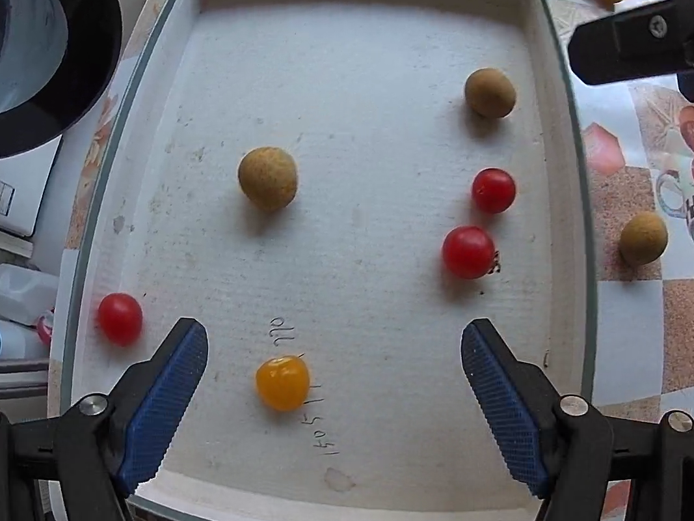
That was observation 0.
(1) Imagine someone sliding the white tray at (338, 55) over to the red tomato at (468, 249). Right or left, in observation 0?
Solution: Right
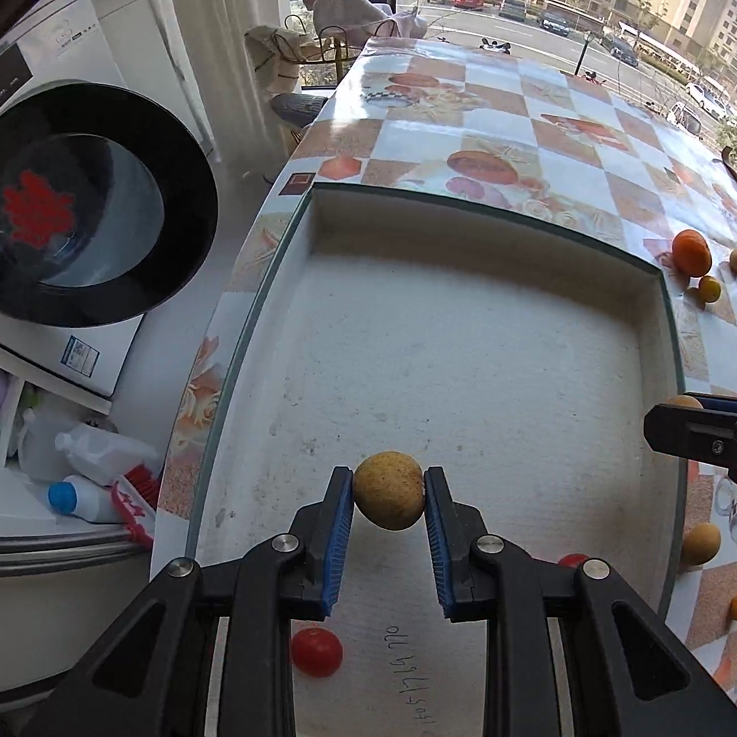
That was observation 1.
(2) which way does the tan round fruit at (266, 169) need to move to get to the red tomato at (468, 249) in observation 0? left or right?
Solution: Right
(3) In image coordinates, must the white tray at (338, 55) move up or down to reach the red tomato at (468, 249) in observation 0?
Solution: Down
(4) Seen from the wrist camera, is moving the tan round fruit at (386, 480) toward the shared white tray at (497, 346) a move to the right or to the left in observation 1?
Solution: Right
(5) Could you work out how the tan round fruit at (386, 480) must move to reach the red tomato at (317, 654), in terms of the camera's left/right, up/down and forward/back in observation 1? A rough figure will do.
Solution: Left: 3 centimetres, then down: 8 centimetres, then forward: 0 centimetres
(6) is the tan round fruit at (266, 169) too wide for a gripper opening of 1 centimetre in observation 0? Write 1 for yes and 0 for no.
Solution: 1
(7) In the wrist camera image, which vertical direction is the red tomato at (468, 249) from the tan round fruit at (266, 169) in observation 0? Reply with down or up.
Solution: Down
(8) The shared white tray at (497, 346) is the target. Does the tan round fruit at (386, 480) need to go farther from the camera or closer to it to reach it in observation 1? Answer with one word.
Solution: Farther
